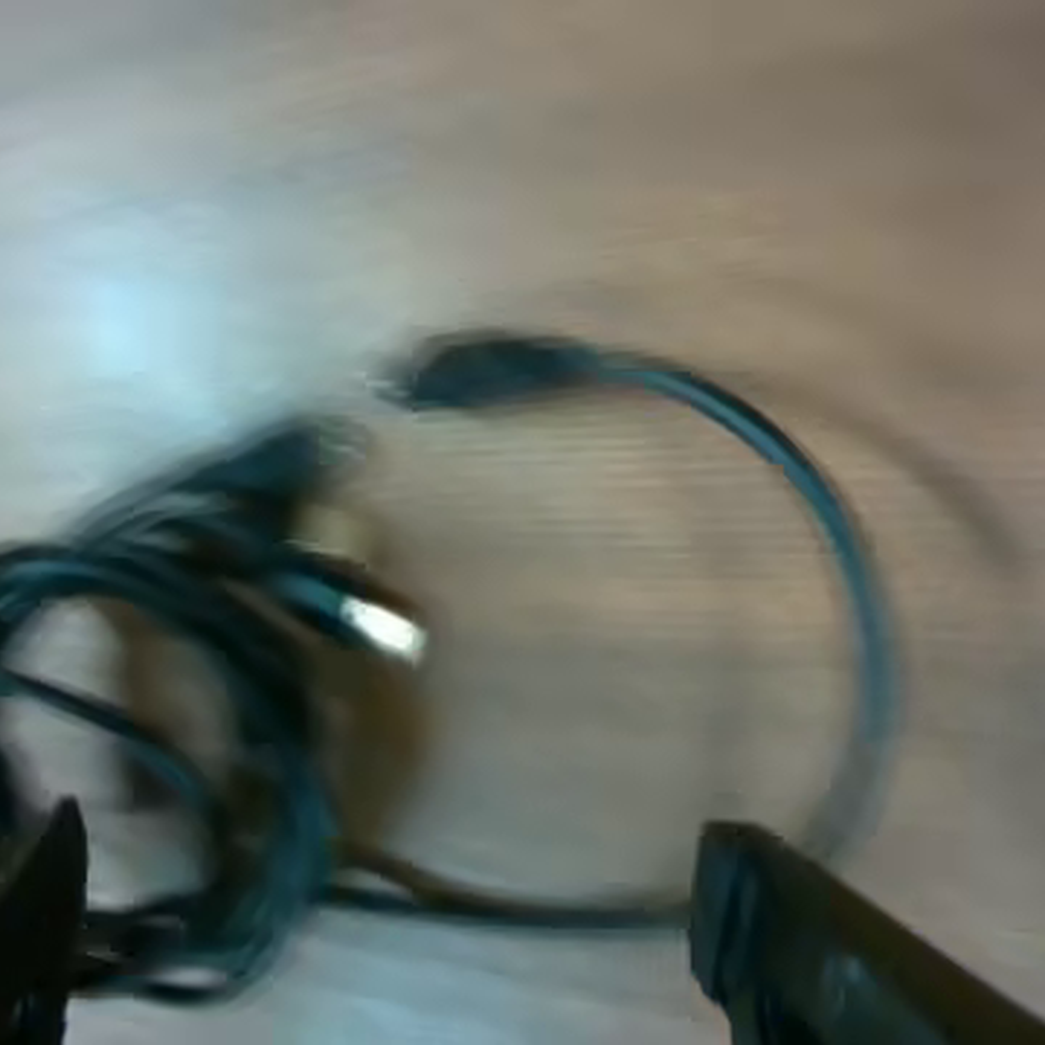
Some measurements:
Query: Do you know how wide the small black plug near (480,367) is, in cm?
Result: 1.6
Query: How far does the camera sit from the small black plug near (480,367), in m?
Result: 0.212
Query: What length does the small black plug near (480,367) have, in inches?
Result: 1.9
